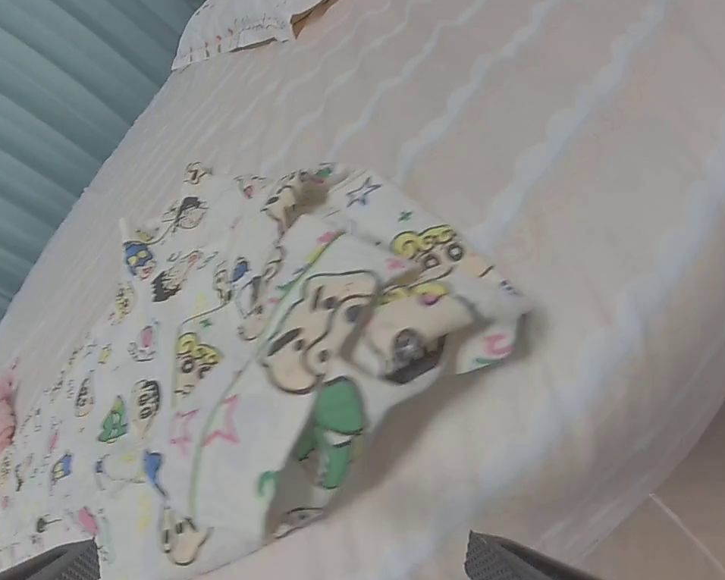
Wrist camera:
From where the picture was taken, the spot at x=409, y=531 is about 5.5 in away.
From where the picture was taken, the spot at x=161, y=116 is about 33.2 in away.
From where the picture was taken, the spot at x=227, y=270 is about 10.9 in away.
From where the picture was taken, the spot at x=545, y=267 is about 6.7 in away.
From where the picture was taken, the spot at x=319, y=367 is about 5.4 in away.
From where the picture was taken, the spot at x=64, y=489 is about 10.3 in away.
